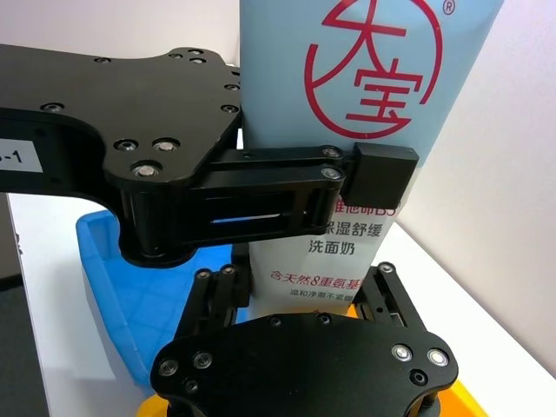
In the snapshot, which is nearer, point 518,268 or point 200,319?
point 200,319

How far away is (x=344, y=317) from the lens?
0.118 metres

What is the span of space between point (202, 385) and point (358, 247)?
0.218 feet

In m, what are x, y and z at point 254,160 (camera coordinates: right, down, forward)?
(-0.006, -0.012, 0.086)

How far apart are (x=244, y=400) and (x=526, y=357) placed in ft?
1.529

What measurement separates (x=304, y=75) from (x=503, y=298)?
51.6 centimetres

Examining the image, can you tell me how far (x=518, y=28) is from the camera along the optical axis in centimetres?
38.9

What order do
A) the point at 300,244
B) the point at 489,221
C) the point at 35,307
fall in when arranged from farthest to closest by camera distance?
the point at 489,221, the point at 35,307, the point at 300,244

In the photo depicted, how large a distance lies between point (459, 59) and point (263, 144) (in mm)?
54

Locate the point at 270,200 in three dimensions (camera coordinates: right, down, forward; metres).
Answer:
(-0.002, -0.002, 0.088)

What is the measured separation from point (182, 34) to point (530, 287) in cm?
73.2

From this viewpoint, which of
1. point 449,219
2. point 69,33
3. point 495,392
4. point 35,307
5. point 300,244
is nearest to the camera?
point 300,244

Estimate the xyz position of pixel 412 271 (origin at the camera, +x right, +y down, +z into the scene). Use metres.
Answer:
(0.187, 0.090, 0.481)

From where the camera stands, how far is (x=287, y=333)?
11.3 centimetres

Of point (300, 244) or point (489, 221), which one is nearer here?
point (300, 244)

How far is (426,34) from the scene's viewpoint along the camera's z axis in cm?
7.9

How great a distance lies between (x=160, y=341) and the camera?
0.323m

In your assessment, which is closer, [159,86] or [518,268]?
[159,86]

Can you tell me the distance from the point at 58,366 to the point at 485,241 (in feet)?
1.714

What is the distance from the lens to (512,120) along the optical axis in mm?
413

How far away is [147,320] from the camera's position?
33.5 centimetres

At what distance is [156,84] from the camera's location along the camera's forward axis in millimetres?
93

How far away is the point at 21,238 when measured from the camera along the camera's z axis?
0.385 m
